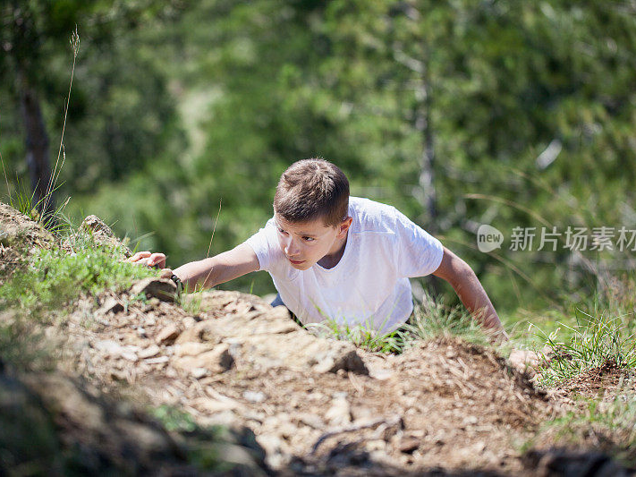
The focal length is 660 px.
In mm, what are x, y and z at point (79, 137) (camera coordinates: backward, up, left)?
(-13380, 2041, 4821)

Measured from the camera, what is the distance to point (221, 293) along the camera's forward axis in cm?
299

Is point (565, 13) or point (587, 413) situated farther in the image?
point (565, 13)

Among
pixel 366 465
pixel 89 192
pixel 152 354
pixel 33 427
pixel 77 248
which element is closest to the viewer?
pixel 33 427

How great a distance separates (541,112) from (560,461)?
11025mm

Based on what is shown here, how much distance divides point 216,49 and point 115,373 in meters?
16.0

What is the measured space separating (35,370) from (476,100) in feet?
36.6

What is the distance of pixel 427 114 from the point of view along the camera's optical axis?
11.6m

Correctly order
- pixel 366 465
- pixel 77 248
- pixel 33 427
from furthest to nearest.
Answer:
pixel 77 248, pixel 366 465, pixel 33 427

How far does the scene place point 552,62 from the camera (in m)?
11.8

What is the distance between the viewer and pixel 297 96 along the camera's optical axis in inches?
493

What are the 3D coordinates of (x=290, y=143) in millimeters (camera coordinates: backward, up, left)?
(-13796, 1973, 577)

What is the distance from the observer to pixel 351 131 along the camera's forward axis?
12344 mm

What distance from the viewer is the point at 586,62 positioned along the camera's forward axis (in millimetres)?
11034

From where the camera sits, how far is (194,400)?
2.26 m

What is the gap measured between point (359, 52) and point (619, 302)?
8.69 m

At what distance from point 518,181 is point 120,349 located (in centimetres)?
1056

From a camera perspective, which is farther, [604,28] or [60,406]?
[604,28]

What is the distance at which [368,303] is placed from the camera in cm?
361

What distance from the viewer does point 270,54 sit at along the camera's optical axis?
14.8 m

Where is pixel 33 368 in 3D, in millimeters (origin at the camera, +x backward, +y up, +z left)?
(-1949, -381, 836)

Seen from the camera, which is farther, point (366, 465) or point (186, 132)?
point (186, 132)

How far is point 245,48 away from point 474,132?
6413 mm
